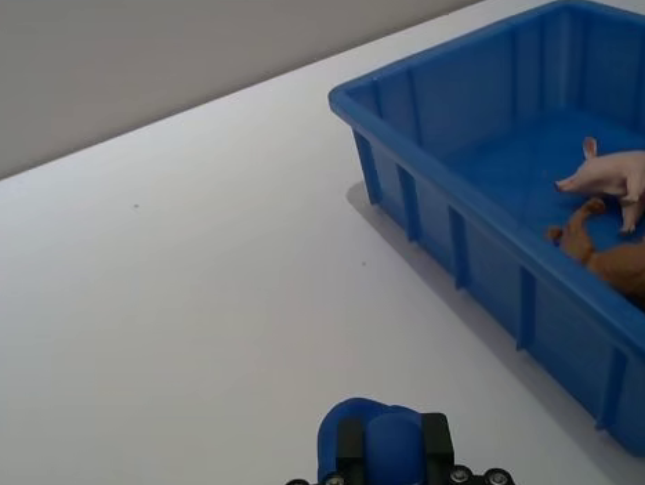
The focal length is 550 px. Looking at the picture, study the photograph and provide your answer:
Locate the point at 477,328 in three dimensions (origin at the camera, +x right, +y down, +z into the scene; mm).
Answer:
(72, 40, 248)

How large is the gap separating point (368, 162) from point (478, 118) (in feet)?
0.30

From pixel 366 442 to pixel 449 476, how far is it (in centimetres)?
2.7

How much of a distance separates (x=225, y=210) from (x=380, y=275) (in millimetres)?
132

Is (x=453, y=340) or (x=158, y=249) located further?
(x=158, y=249)

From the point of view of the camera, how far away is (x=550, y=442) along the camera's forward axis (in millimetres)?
199

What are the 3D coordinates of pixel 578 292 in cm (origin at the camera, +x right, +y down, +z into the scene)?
(7.7, 1.5, 15.8)

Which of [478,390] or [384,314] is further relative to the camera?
[384,314]

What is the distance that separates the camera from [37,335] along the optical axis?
31.7 centimetres

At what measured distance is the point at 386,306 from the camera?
0.895ft

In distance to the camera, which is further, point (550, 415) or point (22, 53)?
point (22, 53)

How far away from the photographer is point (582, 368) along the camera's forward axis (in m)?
0.19

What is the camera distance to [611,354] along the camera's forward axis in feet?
0.53

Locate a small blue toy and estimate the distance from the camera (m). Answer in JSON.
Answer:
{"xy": [381, 459], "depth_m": 0.160}

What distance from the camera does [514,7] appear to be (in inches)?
21.35

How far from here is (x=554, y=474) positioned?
190 mm

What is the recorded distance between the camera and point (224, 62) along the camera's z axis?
1.713 feet

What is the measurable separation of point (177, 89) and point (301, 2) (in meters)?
0.14
